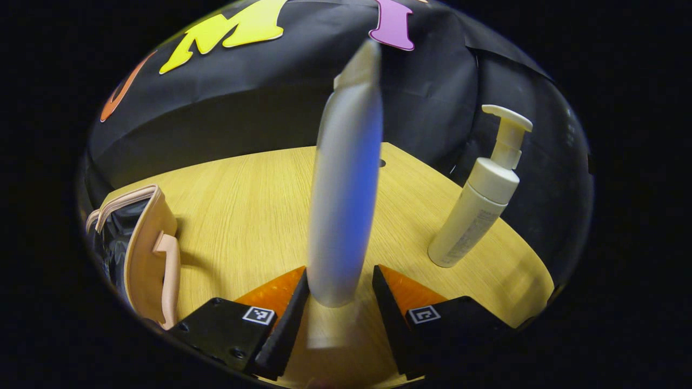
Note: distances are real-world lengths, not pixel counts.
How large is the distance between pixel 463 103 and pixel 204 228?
785 mm

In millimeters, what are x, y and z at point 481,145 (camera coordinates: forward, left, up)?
(445, -490, 210)

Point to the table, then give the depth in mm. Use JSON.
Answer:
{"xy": [243, 200], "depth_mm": 216}

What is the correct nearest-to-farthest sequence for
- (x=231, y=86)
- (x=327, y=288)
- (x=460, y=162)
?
(x=327, y=288) → (x=231, y=86) → (x=460, y=162)

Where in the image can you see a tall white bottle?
[346,183]

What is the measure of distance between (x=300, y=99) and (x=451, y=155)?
0.577 m

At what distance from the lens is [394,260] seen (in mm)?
155

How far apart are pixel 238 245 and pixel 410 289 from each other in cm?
16.9

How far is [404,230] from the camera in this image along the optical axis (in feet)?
0.626

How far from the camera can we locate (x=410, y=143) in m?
0.470

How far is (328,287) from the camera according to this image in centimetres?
9.5

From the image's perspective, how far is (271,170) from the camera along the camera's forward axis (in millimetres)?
290

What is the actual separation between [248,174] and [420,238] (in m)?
0.301

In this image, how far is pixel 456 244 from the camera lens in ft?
0.408

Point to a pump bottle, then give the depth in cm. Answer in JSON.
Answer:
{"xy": [478, 202], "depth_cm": 9.6}

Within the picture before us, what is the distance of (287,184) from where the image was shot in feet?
0.842

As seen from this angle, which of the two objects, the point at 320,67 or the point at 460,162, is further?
the point at 460,162

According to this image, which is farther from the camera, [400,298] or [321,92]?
[321,92]

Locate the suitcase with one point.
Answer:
(143, 254)

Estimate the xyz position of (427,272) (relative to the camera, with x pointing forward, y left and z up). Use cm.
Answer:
(14.3, -8.3, -8.7)

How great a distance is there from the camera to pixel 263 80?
0.243 meters
